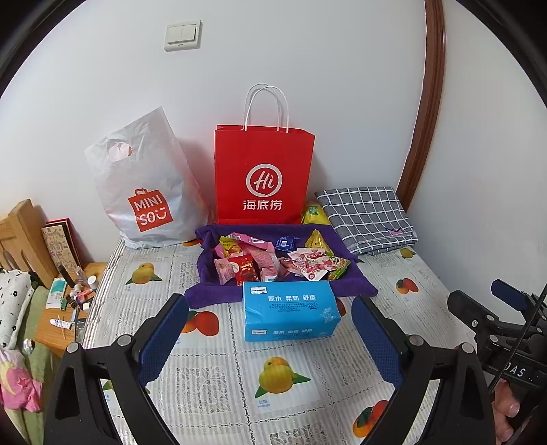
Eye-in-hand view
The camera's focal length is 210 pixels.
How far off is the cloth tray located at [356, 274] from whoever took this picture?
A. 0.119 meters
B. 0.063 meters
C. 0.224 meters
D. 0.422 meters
D
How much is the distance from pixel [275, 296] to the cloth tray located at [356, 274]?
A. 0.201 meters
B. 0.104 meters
A
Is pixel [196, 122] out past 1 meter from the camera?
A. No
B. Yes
A
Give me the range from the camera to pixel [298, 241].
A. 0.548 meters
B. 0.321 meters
A
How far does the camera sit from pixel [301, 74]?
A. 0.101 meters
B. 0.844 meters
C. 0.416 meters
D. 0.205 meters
C
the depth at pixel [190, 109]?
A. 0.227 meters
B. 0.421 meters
B
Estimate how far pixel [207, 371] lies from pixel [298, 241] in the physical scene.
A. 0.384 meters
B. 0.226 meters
A
